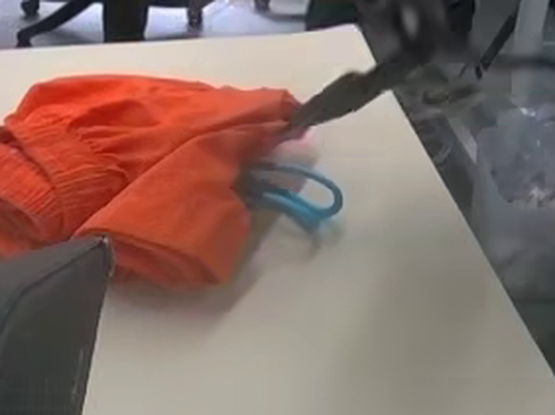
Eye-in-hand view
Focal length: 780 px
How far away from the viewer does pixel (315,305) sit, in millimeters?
Its depth is about 386 millimeters.
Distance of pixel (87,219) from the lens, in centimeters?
Its depth is about 41.3 centimeters.
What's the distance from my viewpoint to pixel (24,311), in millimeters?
Roughly 76 millimeters.
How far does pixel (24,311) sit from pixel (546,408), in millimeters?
Roughly 303 millimeters.
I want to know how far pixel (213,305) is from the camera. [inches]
About 15.2 inches from the camera.
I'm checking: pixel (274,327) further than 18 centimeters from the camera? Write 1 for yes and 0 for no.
1
